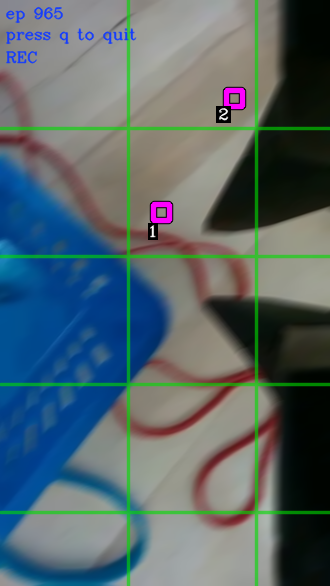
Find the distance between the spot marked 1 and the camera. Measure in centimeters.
13.1cm
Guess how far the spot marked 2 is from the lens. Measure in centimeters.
13.9cm
